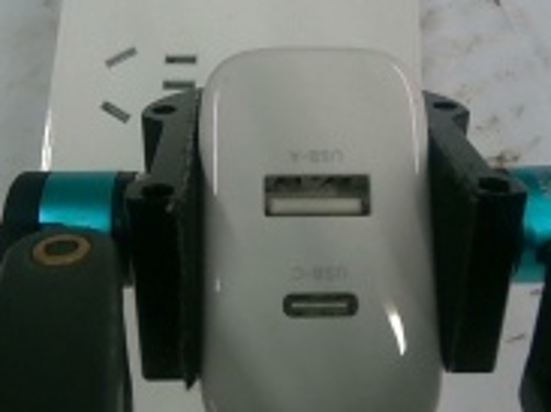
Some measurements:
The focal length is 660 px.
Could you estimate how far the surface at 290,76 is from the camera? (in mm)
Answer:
around 102 millimetres
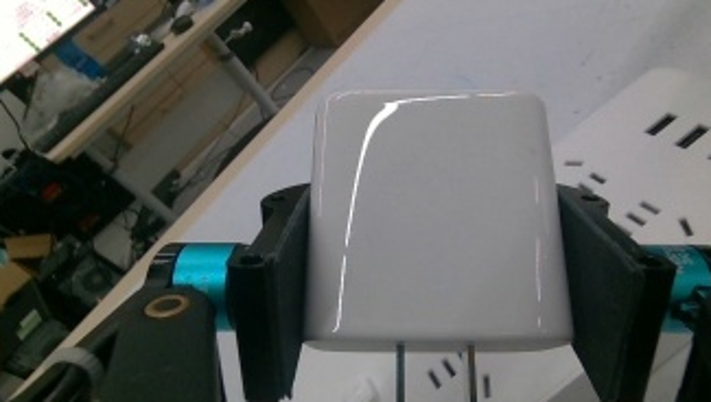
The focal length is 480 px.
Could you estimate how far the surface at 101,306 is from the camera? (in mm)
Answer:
around 421 millimetres
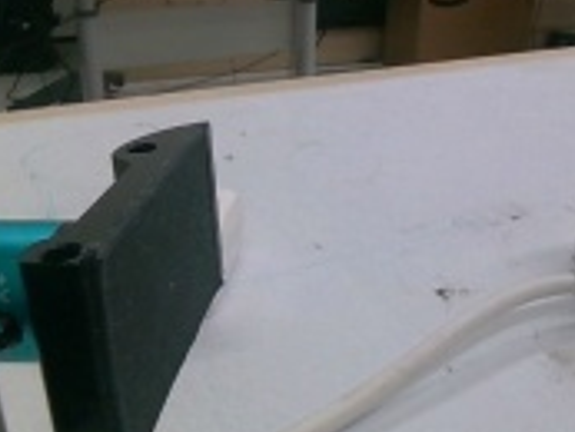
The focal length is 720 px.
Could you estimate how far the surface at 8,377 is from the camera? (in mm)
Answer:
around 236 millimetres
